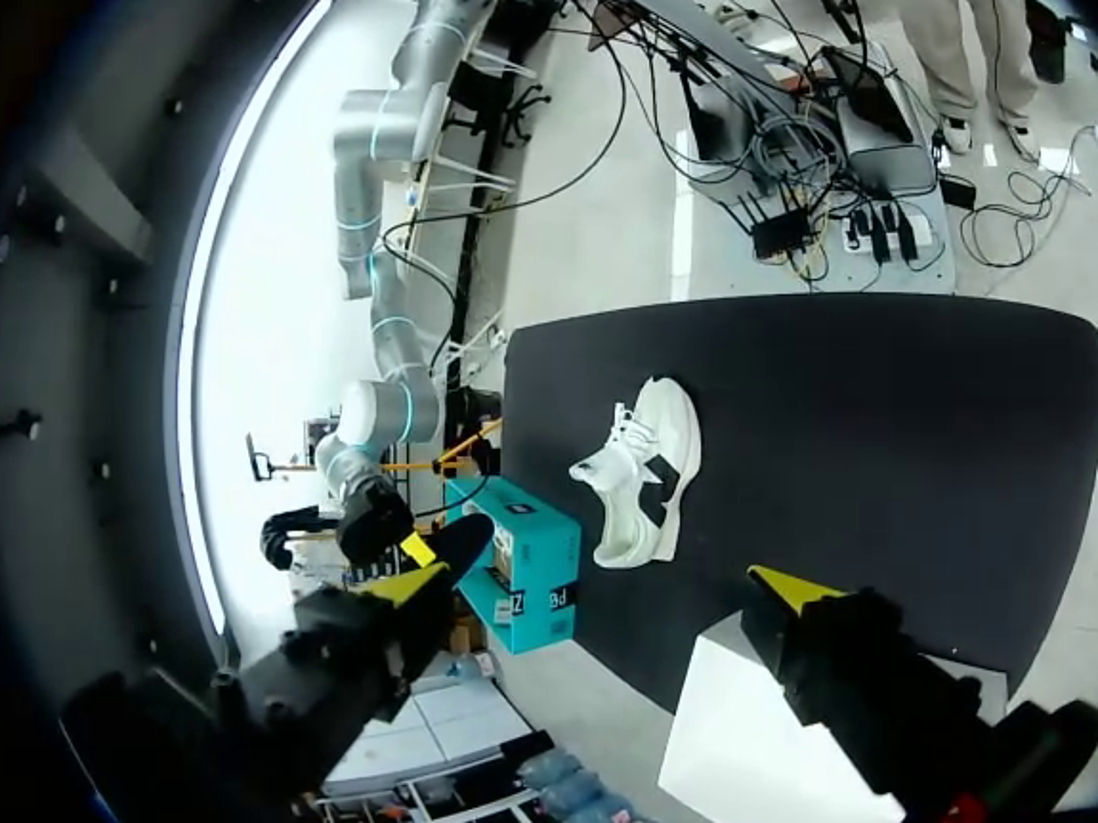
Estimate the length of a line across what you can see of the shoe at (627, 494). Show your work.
Real size ~ 28.2 cm
Endpoints: (607, 566), (660, 378)
Size in pixels = sqrt((660 - 607)**2 + (566 - 378)**2) = 195 px
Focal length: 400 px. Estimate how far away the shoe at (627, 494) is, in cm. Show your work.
Depth = focal length * real size / size in pixels = 400 * 28.2 / 195 = 57.8 cm
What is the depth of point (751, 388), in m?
0.503
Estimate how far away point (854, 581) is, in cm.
37.9
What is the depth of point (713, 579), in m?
0.545
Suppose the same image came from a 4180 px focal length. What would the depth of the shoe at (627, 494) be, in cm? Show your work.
Depth = focal length * real size / size in pixels = 4180 * 28.2 / 195 = 604.5 cm
